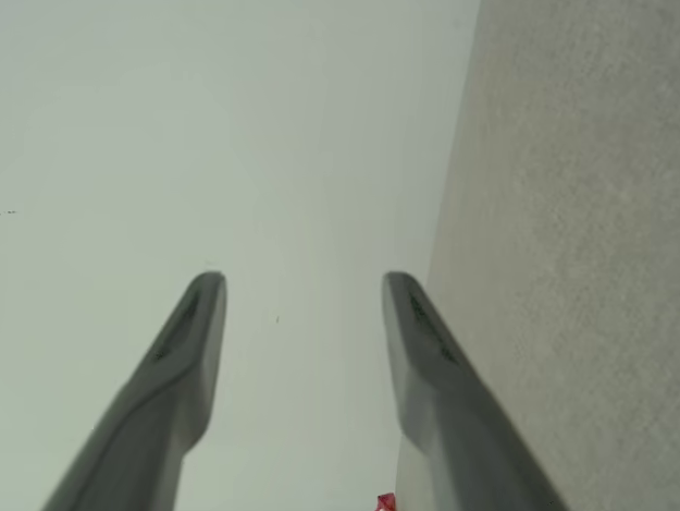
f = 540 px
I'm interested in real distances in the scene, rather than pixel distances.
How far is it from the point at (651, 341) over to the point at (424, 183)?

502 millimeters.

Work out how far the point at (424, 183) is from the camera's viewpoint.

671 millimeters.

What's the range from the camera to the point at (651, 341)?

183 millimeters.

Please report the distance between the lens and the point at (462, 196).

354 millimeters.

Of the point at (11, 214) and the point at (99, 326), which has the smaller depth?

The point at (11, 214).

what is distance of the point at (528, 263) to the camera

261 millimeters.

Depth to the point at (570, 168), please.

221 millimeters.

how far away is the point at (462, 196) from the point at (570, 168)

134 millimeters.

